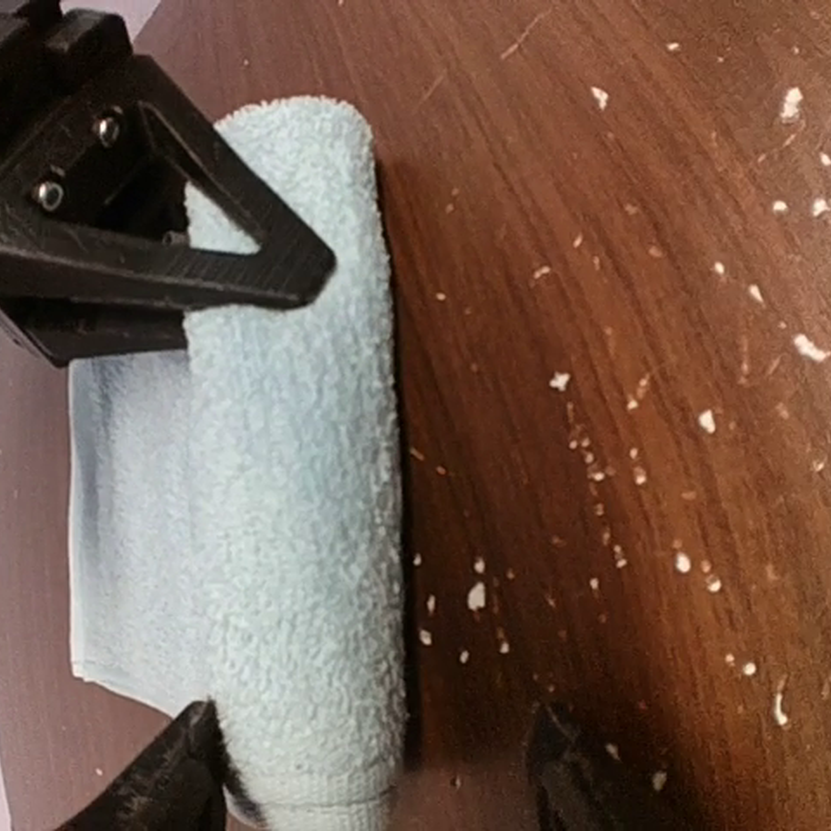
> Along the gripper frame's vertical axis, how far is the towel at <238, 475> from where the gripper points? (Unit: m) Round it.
Up by 0.04 m
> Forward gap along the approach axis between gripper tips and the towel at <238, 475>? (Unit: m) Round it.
Approx. 0.03 m
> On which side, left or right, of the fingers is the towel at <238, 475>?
Left
